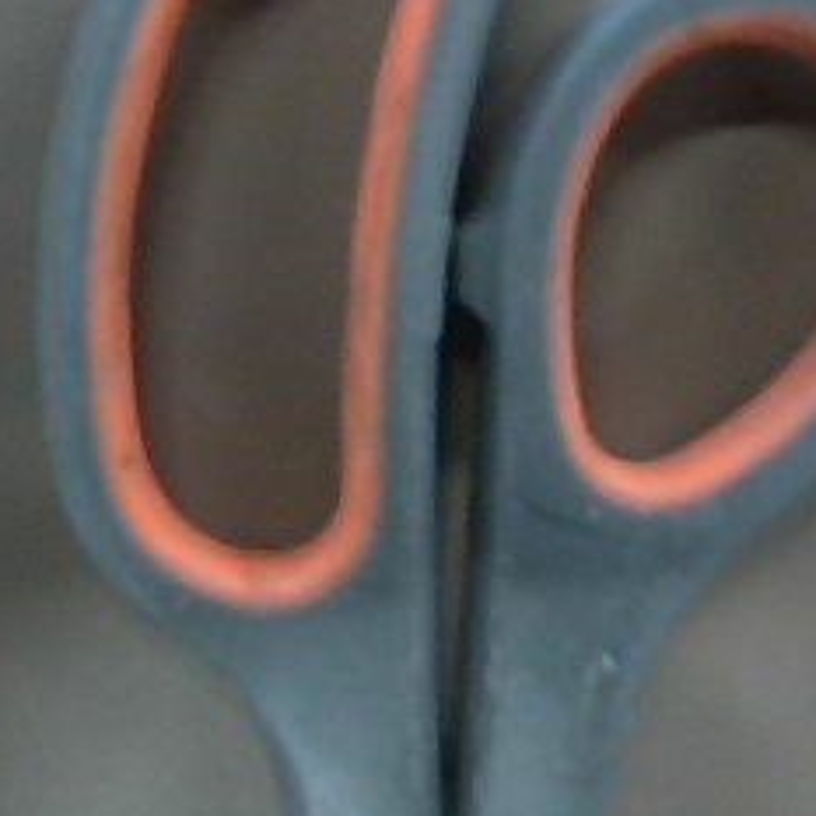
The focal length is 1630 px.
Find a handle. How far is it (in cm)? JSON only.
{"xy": [316, 625], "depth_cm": 13.8}
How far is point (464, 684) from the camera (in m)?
0.14
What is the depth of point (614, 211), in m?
0.15
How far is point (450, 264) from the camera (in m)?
0.14
